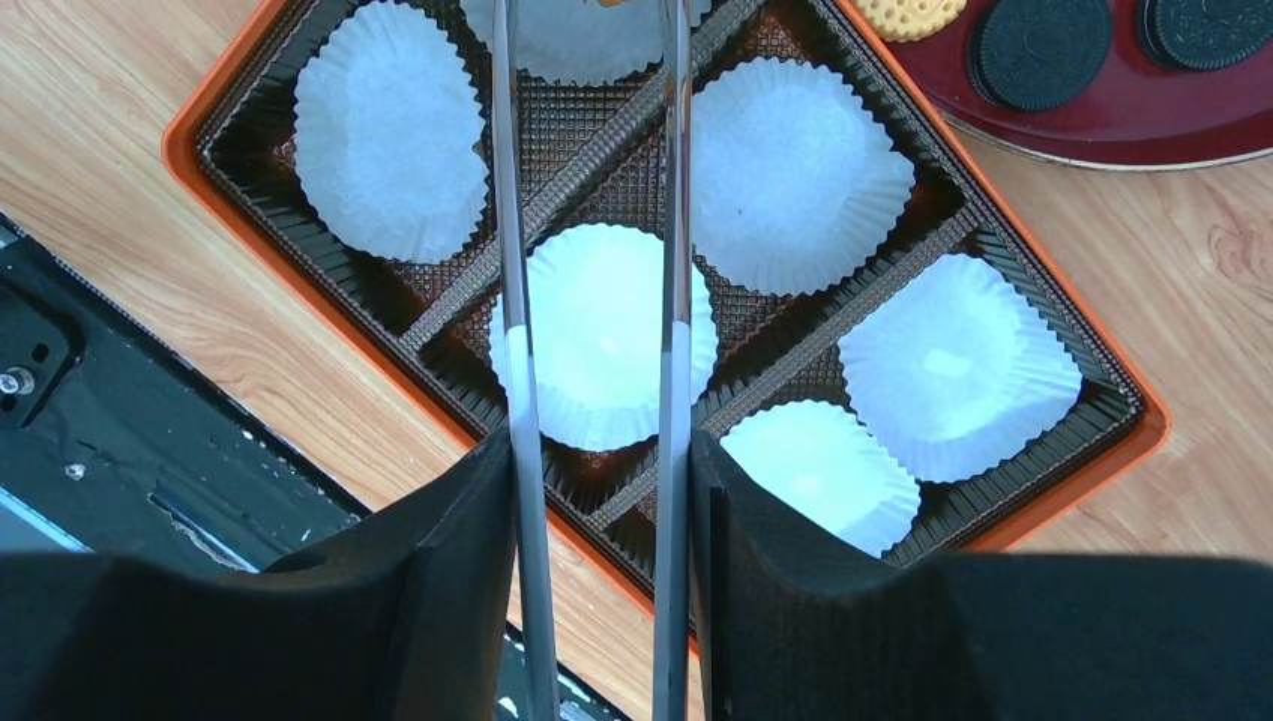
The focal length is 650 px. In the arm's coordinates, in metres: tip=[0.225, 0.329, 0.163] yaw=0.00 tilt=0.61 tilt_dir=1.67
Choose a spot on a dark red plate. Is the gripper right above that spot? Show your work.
Dark red plate: at (1152, 119)
Where the gripper would land: (637, 323)
Error right in the image: about 0.193 m
Error up in the image: about 0.082 m
Image right, in the arm's axes = (cos(yaw), sin(yaw)) = (cos(0.00), sin(0.00)) = (1.000, 0.000)
Image up, in the arm's axes = (-sin(yaw), cos(yaw)) = (0.000, 1.000)
Move = error right * image right + error up * image up = 0.193 * (1.000, 0.000) + 0.082 * (0.000, 1.000) = (0.193, 0.082) m
Goal = tip + move = (0.225, 0.329) + (0.193, 0.082) = (0.418, 0.411) m
Distance to move = sqrt(0.193^2 + 0.082^2) = 0.210 m
Lined up (within 0.02 m)? 0.210 >= 0.02, so no
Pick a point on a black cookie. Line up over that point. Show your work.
Black cookie: at (1041, 41)
Where the gripper would land: (637, 323)
Error right in the image: about 0.143 m
Error up in the image: about 0.107 m
Image right, in the arm's axes = (cos(yaw), sin(yaw)) = (cos(0.00), sin(0.00)) = (1.000, 0.000)
Image up, in the arm's axes = (-sin(yaw), cos(yaw)) = (0.000, 1.000)
Move = error right * image right + error up * image up = 0.143 * (1.000, 0.000) + 0.107 * (0.000, 1.000) = (0.143, 0.107) m
Goal = tip + move = (0.225, 0.329) + (0.143, 0.107) = (0.368, 0.436) m
Distance to move = sqrt(0.143^2 + 0.107^2) = 0.179 m
Lined up before the move (within 0.02 m)? 0.179 >= 0.02, so no
